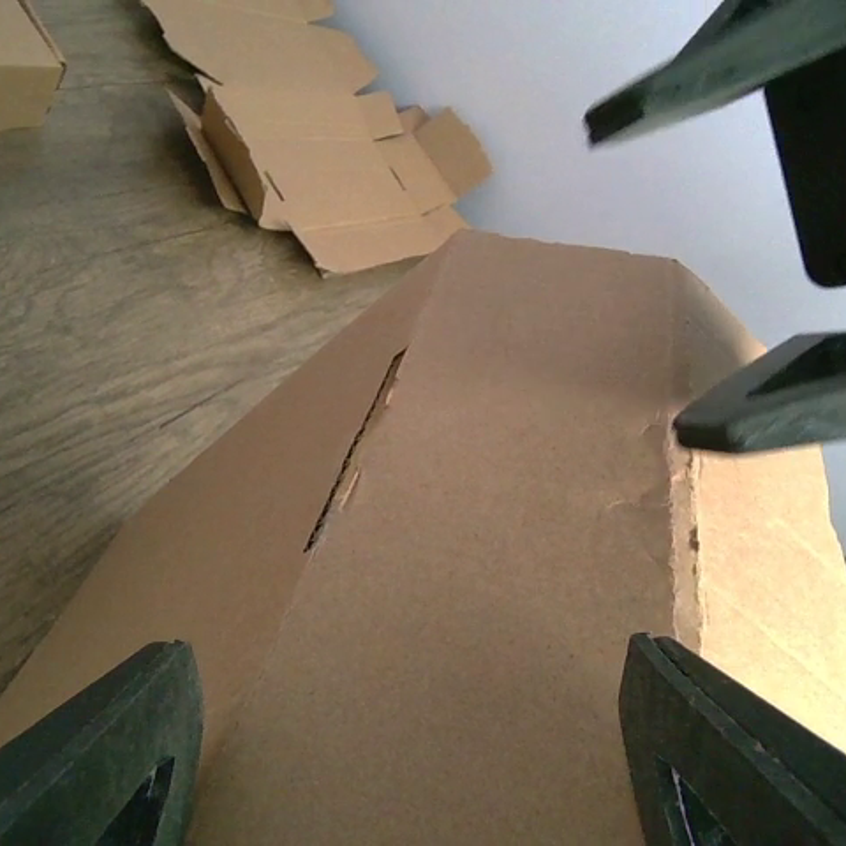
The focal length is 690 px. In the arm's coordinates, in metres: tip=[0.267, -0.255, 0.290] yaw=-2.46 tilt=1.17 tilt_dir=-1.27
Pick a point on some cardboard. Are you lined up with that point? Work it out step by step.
Cardboard: pixel (409, 568)
Where the gripper would land, going straight down: (378, 690)
Gap right in the image ~ 0.008 m
Gap up in the image ~ 0.021 m
Image right, in the arm's axes = (cos(yaw), sin(yaw)) = (cos(-2.46), sin(-2.46)) = (-0.777, -0.630)
Image up, in the arm's axes = (-sin(yaw), cos(yaw)) = (0.630, -0.777)
Move = gap right * image right + gap up * image up = 0.008 * (-0.777, -0.630) + 0.021 * (0.630, -0.777) = (0.007, -0.021) m
Target = tip + move = (0.267, -0.255) + (0.007, -0.021) = (0.274, -0.276) m
Distance to move = sqrt(0.007**2 + (-0.021)**2) = 0.022 m
Lined up (within 0.02 m)? 0.022 >= 0.02, so no
